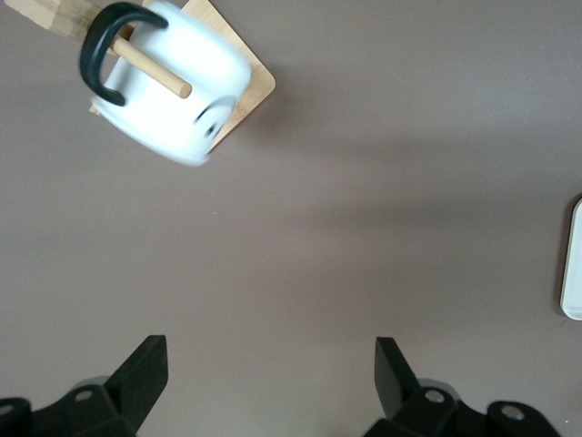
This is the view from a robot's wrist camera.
the cup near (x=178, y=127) vertical offset from gripper line, end-effector frame ... 4.7 inches up
the cup L/R of the fingertips ... left
end effector tip to the black loop handle distance ... 8.1 inches
